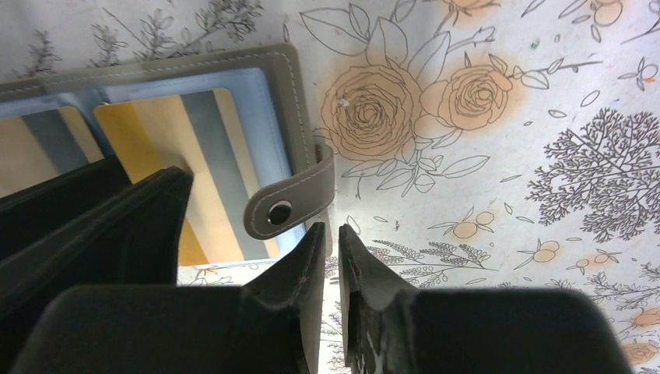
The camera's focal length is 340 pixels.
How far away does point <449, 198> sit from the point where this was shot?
Roughly 15.8cm
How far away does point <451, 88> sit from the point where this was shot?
Roughly 13.0cm
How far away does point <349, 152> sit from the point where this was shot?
Roughly 14.6cm
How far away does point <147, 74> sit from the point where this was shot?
Roughly 13.0cm
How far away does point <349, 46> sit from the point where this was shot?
Roughly 12.3cm
